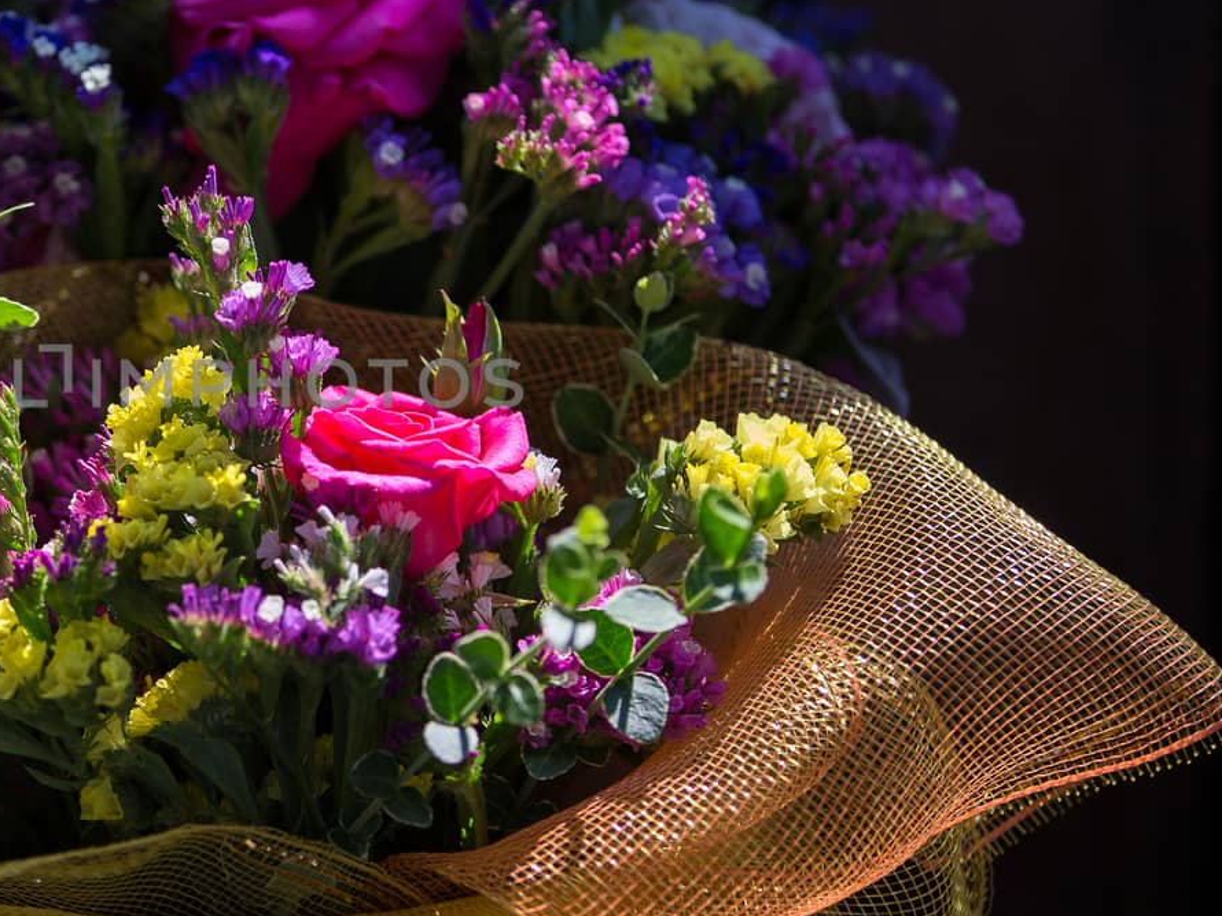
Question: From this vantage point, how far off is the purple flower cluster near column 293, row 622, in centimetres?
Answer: 50.4 centimetres

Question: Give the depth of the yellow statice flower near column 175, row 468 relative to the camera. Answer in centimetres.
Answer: 52.5 centimetres

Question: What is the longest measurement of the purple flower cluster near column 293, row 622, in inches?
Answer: 1.6 inches

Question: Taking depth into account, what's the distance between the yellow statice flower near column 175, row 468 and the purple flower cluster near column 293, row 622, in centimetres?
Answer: 4.0 centimetres

